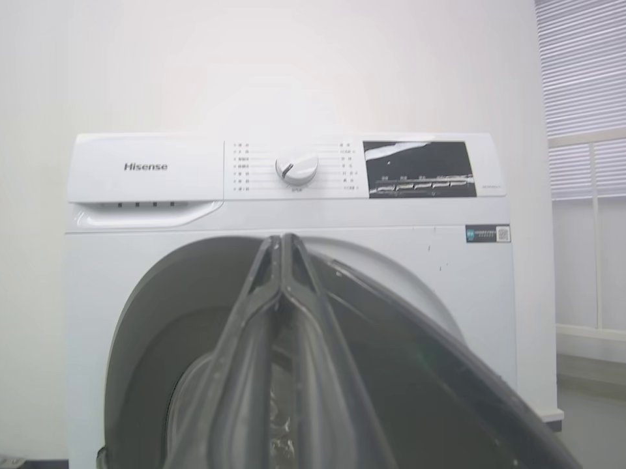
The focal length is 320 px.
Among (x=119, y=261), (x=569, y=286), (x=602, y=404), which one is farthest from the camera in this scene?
(x=569, y=286)

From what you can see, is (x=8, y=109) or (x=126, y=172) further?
(x=8, y=109)

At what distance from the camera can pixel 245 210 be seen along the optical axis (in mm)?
416

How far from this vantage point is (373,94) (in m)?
1.078

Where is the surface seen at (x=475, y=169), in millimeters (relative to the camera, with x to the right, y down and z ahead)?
(237, -95, 482)

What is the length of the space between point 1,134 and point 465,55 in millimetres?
1409

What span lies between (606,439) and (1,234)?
2.009m

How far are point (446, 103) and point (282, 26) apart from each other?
22.63 inches

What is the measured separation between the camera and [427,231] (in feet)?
1.499

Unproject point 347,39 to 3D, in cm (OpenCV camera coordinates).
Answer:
(11.7, -65.5, 105.5)

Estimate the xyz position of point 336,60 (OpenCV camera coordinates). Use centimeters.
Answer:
(7.6, -57.7, 104.8)

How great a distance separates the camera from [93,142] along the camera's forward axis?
0.391m

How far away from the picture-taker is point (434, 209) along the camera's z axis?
46.2 centimetres

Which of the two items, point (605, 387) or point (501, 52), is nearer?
point (501, 52)

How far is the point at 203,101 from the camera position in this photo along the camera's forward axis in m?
0.914

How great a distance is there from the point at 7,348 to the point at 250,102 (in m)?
1.037

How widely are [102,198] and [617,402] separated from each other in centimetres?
184.6

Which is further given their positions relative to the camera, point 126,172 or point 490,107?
point 490,107

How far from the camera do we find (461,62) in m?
0.968

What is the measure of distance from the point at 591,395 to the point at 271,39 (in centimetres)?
184.0

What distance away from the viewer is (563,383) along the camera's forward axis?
142.2 cm

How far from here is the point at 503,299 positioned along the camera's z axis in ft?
1.547

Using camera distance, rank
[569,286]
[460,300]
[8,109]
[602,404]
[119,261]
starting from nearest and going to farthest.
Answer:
1. [119,261]
2. [460,300]
3. [8,109]
4. [602,404]
5. [569,286]
